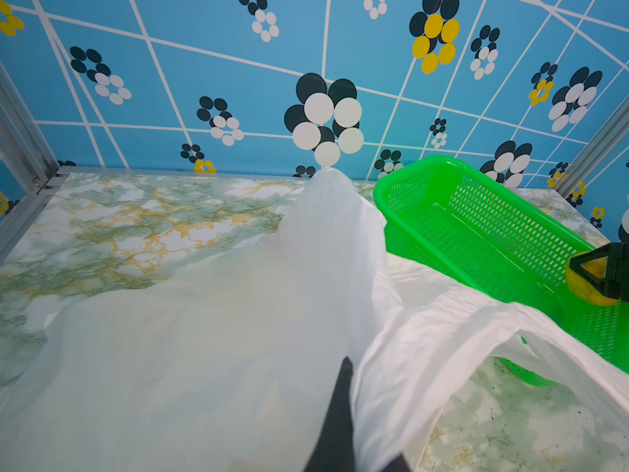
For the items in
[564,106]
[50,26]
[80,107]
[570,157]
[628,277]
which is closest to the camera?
[628,277]

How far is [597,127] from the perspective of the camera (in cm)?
56.0

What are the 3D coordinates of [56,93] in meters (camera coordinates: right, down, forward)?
(-0.372, -0.197, 0.439)

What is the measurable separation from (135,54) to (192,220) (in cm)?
23.3

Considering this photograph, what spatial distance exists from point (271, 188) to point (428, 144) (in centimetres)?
35.8

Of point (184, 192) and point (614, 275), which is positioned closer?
point (614, 275)

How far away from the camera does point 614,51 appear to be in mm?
436

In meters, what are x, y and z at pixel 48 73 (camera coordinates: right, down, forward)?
(-0.368, -0.215, 0.421)

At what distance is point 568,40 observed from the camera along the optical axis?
0.421 meters

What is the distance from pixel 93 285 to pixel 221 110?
29.7 centimetres

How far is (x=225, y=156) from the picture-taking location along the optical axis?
53.2 cm

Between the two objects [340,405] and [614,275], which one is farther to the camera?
[614,275]

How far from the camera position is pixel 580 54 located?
0.439 m

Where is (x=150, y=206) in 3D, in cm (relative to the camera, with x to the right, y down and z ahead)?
(-24.9, -4.6, 45.2)

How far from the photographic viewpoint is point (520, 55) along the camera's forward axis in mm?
438

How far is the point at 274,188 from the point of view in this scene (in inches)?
20.29

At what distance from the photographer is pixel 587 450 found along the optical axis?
0.279 m

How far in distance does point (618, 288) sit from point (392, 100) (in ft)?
1.427

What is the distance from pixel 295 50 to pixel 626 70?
72.5 centimetres

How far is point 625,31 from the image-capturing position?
409 mm

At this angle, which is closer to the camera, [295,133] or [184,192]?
[184,192]

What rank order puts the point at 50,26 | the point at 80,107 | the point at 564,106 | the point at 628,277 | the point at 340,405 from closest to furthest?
the point at 340,405, the point at 628,277, the point at 50,26, the point at 80,107, the point at 564,106

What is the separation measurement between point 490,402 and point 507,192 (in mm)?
325
